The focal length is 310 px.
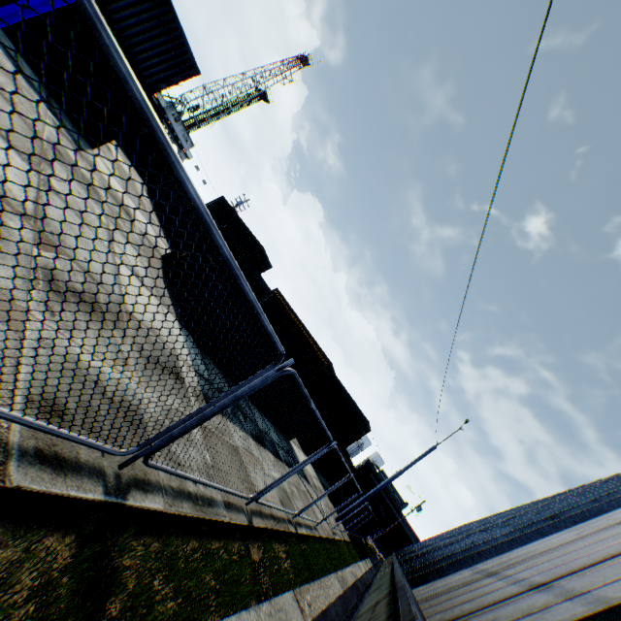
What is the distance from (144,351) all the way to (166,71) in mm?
16228

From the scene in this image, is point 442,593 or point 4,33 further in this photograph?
point 4,33

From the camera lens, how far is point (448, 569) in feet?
14.7

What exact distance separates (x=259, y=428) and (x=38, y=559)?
1042 centimetres

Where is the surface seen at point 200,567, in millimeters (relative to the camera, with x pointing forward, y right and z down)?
(3885, -1378, 3211)

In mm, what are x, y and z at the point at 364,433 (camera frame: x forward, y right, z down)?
(29375, 5095, 11612)

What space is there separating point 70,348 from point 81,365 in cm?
23

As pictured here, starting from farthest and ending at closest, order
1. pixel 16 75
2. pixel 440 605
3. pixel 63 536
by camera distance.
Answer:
pixel 440 605 > pixel 63 536 > pixel 16 75

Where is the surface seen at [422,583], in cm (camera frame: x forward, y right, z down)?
(444, 160, 390)

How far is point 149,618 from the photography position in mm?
2881

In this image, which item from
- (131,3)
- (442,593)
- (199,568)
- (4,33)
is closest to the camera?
(442,593)

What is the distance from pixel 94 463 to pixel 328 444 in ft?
14.7

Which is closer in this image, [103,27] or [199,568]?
[103,27]

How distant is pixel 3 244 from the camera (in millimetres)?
3668

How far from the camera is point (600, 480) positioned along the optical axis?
37.4ft

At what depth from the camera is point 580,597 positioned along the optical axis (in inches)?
68.7

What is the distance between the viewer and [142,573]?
296cm

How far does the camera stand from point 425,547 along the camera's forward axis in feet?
40.6

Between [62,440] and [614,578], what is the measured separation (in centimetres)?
424

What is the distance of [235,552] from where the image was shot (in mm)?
5086

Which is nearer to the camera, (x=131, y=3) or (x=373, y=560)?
(x=131, y=3)

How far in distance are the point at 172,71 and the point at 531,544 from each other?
2114 cm

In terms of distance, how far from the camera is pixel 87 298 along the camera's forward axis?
16.0 ft
